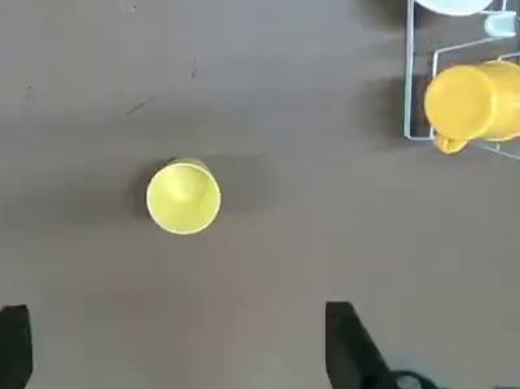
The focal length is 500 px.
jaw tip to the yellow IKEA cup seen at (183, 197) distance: 0.405 meters.
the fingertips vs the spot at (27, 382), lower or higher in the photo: Higher.
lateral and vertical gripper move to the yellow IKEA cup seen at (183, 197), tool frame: Left: 0.023 meters / down: 0.067 meters.
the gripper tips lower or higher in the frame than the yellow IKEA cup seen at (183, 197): Lower.
